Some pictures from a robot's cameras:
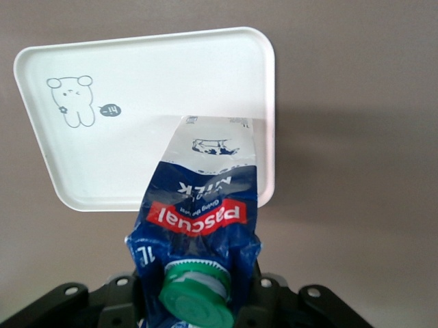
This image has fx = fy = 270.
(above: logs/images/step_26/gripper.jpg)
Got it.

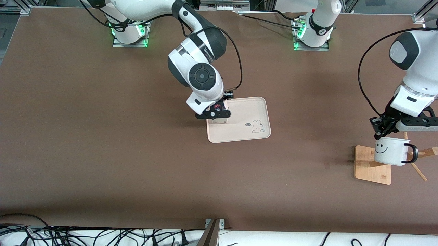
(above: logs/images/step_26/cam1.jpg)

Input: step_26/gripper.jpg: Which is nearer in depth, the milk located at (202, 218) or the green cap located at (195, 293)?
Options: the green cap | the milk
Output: the green cap
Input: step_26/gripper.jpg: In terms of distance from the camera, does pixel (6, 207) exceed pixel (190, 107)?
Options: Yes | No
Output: Yes
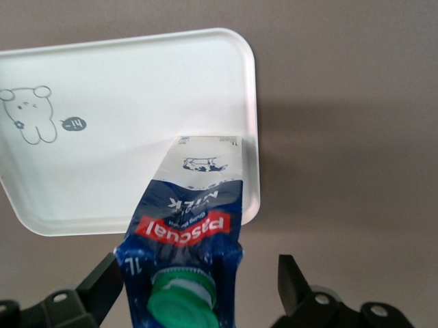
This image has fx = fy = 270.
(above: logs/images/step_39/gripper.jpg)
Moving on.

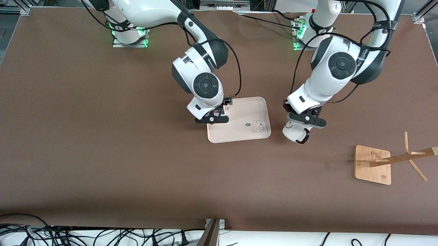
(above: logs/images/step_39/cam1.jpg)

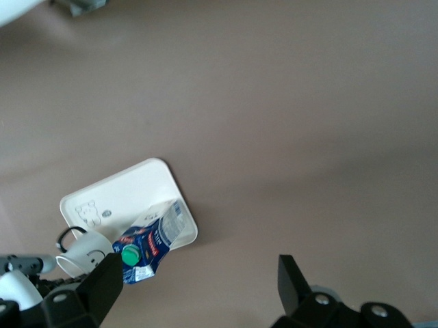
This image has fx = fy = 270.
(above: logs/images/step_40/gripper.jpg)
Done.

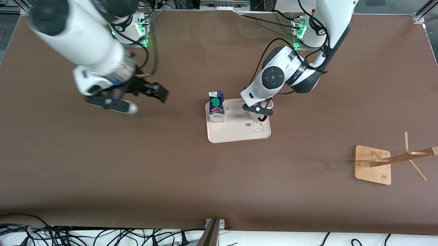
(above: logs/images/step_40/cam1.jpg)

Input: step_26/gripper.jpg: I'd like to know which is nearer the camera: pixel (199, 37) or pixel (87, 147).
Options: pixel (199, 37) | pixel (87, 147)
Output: pixel (199, 37)
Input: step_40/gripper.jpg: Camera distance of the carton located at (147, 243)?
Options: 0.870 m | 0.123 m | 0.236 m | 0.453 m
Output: 0.453 m
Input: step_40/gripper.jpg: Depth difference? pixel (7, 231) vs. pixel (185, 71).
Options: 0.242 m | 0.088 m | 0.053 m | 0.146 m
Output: 0.146 m
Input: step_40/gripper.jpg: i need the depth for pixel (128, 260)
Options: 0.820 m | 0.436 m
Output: 0.436 m
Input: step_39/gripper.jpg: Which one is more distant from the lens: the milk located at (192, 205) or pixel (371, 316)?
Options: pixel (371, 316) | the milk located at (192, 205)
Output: the milk located at (192, 205)
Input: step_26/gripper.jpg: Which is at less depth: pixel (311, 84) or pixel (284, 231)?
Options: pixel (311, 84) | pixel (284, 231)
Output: pixel (311, 84)
